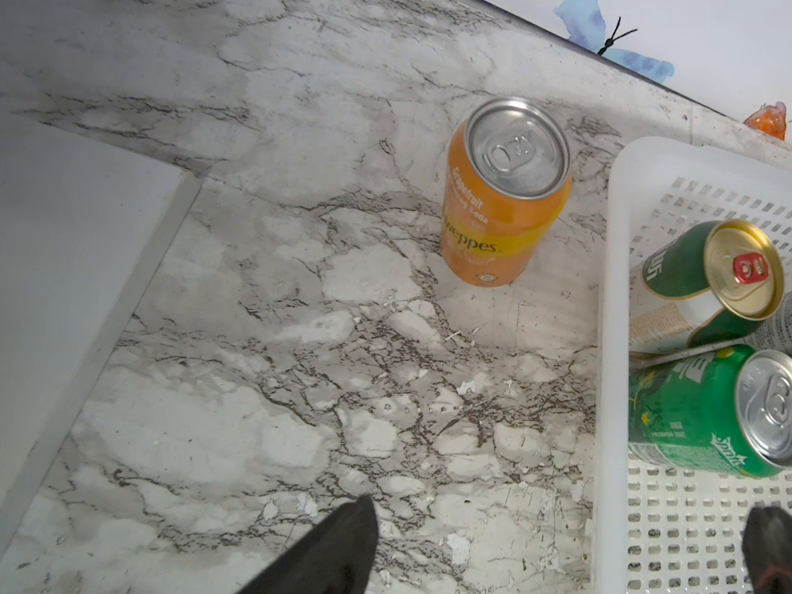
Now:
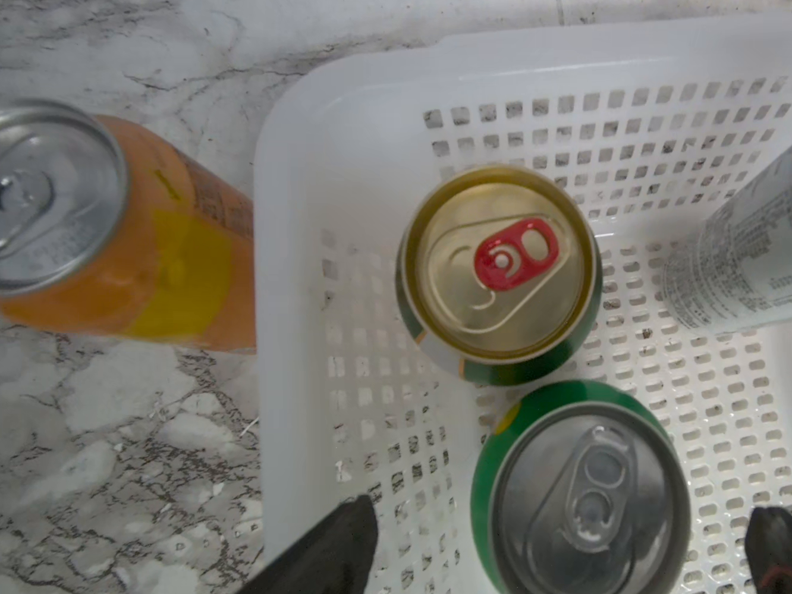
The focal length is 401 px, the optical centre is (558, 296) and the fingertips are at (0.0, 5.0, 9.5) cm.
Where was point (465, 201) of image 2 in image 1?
[728, 233]
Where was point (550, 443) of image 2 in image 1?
[759, 366]
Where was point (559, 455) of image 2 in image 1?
[763, 374]
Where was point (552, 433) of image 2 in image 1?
[761, 361]
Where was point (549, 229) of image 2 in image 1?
[765, 262]
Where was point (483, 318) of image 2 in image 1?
[733, 293]
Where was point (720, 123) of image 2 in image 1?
out of view
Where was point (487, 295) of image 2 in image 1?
[736, 282]
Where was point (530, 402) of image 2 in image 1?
[738, 347]
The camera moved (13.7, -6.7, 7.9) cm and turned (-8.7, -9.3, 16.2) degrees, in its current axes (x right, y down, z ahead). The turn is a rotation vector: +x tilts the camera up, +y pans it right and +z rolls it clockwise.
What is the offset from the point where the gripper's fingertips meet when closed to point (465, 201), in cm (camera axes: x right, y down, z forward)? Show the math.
Match in image 1: (728, 233)
Lens distortion: small
With the camera's turn undone = (728, 233) rotated by (8.7, 9.3, -16.2) degrees = (783, 99)
Disparity in x = 783 − 465 = 318 px
Pixels from centre = 783 − 558 = 225 px
Depth = (focal length × move right − pixels from centre × move ahead) / disparity = (401 × 13.7 − 225 × 7.9) / 318 = (5493.7 − 1777.5) / 318 = 3716.2 / 318 = 11.7 cm
Right of the camera ≈ -2.7 cm
Down from the camera ≈ -2.6 cm
Offset = (right, down, depth) − fingertips = (-2.7, -2.6, 11.7) − (0.0, 5.0, 9.5) = (-2.7, -7.6, 2.2) cm
Between the fingers? no
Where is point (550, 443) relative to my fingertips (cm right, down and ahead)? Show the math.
Match in image 1: (759, 366)
Lens distortion: small
With the camera's turn undone = (759, 366) rotated by (8.7, 9.3, -16.2) degrees = (851, 235)
Disparity in x = 851 − 550 = 301 px
Pixels from centre = 851 − 558 = 293 px
Depth = (focal length × move right − pixels from centre × move ahead) / disparity = (401 × 13.7 − 293 × 7.9) / 301 = (5493.7 − 2314.7) / 301 = 3179 / 301 = 10.6 cm
Right of the camera ≈ -0.2 cm
Down from the camera ≈ 3.6 cm
Offset = (right, down, depth) − fingertips = (-0.2, 3.6, 10.6) − (0.0, 5.0, 9.5) = (-0.2, -1.4, 1.1) cm
Between the fingers? no
